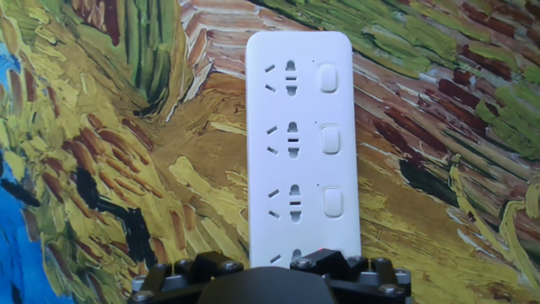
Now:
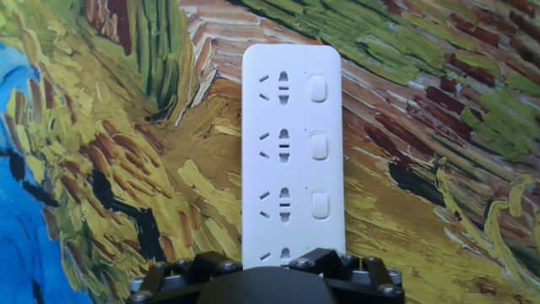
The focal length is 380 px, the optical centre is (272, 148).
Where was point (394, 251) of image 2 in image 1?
[404, 254]
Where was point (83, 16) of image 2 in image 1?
[68, 3]
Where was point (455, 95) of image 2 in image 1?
[469, 88]
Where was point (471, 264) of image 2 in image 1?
[485, 268]
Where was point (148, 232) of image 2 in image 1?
[136, 233]
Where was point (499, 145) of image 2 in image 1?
[516, 142]
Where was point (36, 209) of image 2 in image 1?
[16, 209]
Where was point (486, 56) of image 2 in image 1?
[501, 47]
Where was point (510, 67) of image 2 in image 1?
[527, 59]
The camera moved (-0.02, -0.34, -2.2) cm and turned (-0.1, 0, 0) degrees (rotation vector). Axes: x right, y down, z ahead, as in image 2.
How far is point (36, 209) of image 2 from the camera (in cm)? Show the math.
Match in image 1: (16, 209)
Lens distortion: small
With the camera's turn undone = (16, 209) rotated by (0.1, 0, 0) degrees = (16, 208)
Parallax in x = 16 - 36 = -20 px
Pixels from centre = 16 - 272 = -256 px
Depth = (focal length × move right - pixels from centre × move ahead) / parallax = (380 × (-0.02) - (-256) × (-2.2)) / (-20) = (-7.6 - 563.2) / (-20) = -570.8 / (-20) = 28.5 cm
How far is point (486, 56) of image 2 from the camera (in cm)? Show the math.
Match in image 1: (501, 47)
Lens distortion: small
With the camera's turn undone = (501, 47) rotated by (0.1, 0, 0) degrees = (501, 46)
Parallax in x = 501 - 486 = 15 px
Pixels from centre = 501 - 272 = 229 px
Depth = (focal length × move right - pixels from centre × move ahead) / parallax = (380 × (-0.02) - 229 × (-2.2)) / 15 = (-7.6 - (-503.8)) / 15 = 496.2 / 15 = 33.1 cm
